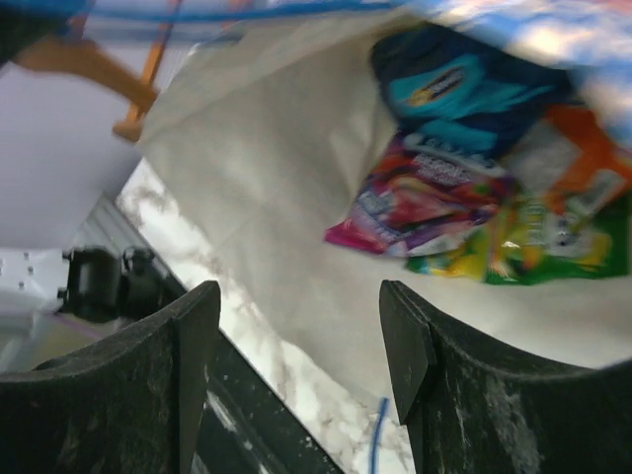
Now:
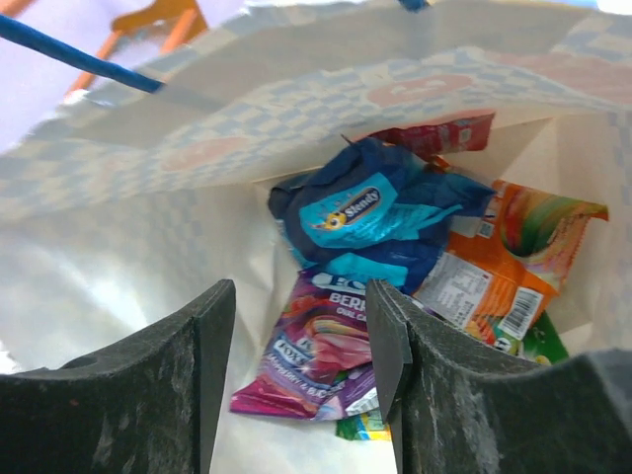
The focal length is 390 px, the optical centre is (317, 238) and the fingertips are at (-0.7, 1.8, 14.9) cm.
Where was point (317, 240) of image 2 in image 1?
[405, 109]
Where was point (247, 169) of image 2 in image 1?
[345, 32]
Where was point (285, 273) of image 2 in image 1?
[383, 129]
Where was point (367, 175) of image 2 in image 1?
[450, 58]
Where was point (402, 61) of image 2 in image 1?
out of view
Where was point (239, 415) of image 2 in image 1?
[332, 244]
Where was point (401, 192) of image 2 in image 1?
[490, 69]
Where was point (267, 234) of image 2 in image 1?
[368, 92]
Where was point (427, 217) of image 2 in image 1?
[514, 93]
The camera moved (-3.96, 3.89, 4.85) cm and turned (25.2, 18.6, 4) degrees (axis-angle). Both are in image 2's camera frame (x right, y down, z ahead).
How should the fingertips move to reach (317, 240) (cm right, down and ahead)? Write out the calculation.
In image 1: (405, 109)
Lens distortion: small
Without the rotation = (405, 109) rotated by (-25.2, -18.6, -4) degrees = (271, 286)
Disparity in x = 271 - 317 = -46 px
Pixels from centre = 271 - 317 = -46 px
Depth = (focal length × move right - pixels from centre × move ahead) / disparity = (390 × (-3.96) - (-46) × 4.85) / (-46) = (-1544.4 - (-223.1)) / (-46) = -1321.3 / (-46) = 28.7 cm
Right of the camera = (x - centre x) × depth / focal length = (317 - 317) × 28.7 / 390 = 0.0 cm
Down from the camera = (y - centre y) × depth / focal length = (240 - 238) × 28.7 / 390 = 0.1 cm
From the fingertips = (right, down, depth) - fingertips = (0.0, 0.1, 28.7) - (-0.7, 1.8, 14.9) = (0.7, -1.7, 13.8) cm
Between the fingers? no
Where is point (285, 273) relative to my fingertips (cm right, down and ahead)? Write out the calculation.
In image 1: (383, 129)
Lens distortion: small
Without the rotation = (383, 129) rotated by (-25.2, -18.6, -4) degrees = (252, 306)
Disparity in x = 252 - 285 = -33 px
Pixels from centre = 252 - 317 = -65 px
Depth = (focal length × move right - pixels from centre × move ahead) / disparity = (390 × (-3.96) - (-65) × 4.85) / (-33) = (-1544.4 - (-315.25)) / (-33) = -1229.15 / (-33) = 37.2 cm
Right of the camera = (x - centre x) × depth / focal length = (285 - 317) × 37.2 / 390 = -3.1 cm
Down from the camera = (y - centre y) × depth / focal length = (273 - 238) × 37.2 / 390 = 3.3 cm
From the fingertips = (right, down, depth) - fingertips = (-3.1, 3.3, 37.2) - (-0.7, 1.8, 14.9) = (-2.4, 1.5, 22.3) cm
Between the fingers? no
